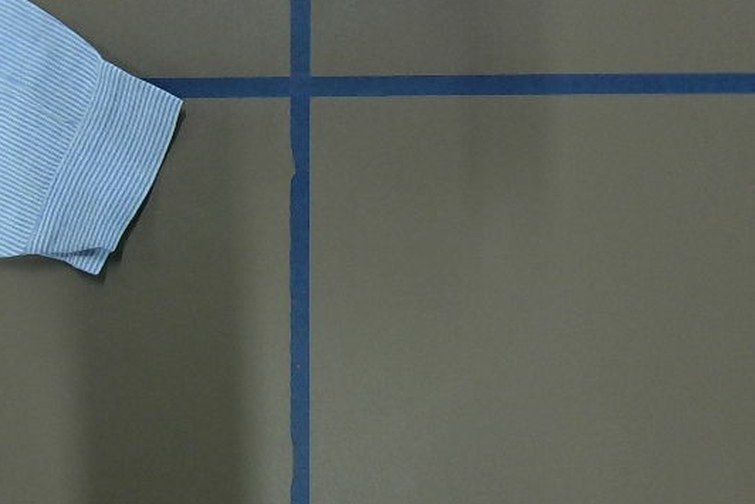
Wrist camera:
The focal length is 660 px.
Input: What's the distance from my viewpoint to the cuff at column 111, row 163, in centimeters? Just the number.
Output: 33.0
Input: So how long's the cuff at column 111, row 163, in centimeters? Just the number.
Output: 9.9
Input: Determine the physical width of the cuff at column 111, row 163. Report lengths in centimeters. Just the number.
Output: 4.3
